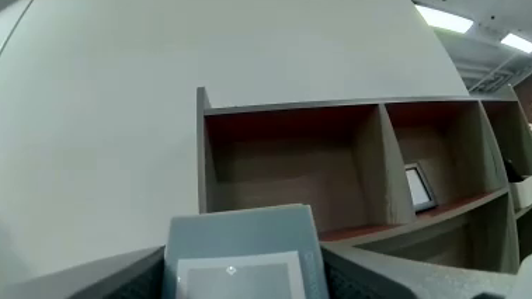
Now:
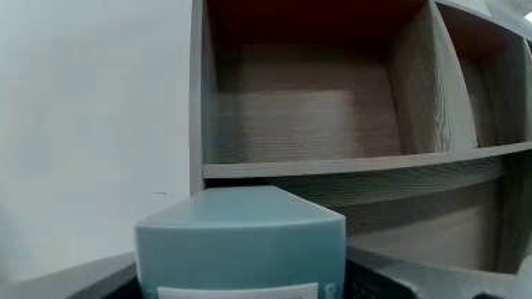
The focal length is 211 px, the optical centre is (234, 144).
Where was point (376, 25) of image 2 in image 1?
[339, 124]
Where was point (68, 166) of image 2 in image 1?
[95, 236]
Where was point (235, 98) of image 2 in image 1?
[230, 186]
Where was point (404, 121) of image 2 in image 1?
[366, 196]
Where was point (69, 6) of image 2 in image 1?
[89, 92]
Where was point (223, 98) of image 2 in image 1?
[221, 186]
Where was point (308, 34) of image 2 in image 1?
[285, 133]
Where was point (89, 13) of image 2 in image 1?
[107, 102]
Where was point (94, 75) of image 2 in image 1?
[116, 161]
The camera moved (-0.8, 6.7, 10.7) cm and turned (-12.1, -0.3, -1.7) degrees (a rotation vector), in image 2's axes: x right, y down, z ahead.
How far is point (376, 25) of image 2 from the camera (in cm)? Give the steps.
Match in image 1: (339, 124)
Lens distortion: too large to triangulate
Estimated depth ≈ 26.1 cm
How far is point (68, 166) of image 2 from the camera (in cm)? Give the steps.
Match in image 1: (95, 236)
Lens distortion: too large to triangulate
Estimated depth ≈ 33.2 cm
